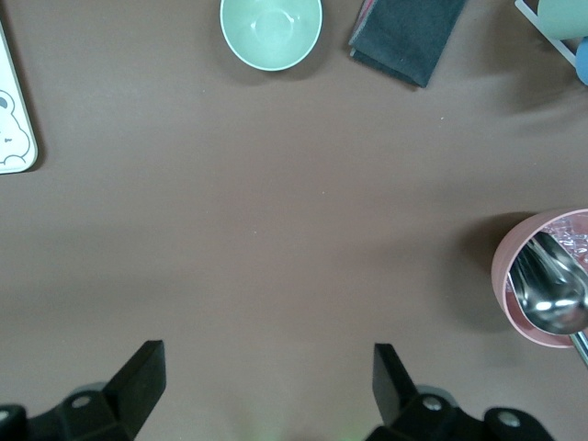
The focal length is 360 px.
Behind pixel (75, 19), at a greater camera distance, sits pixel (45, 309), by 112 mm.
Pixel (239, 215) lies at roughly 530 mm from the camera.
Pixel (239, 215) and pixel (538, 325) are 452 mm apart.
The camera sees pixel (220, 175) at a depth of 514 mm.
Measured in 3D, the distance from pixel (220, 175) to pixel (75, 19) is 272 mm.
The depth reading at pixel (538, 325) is 491 mm.
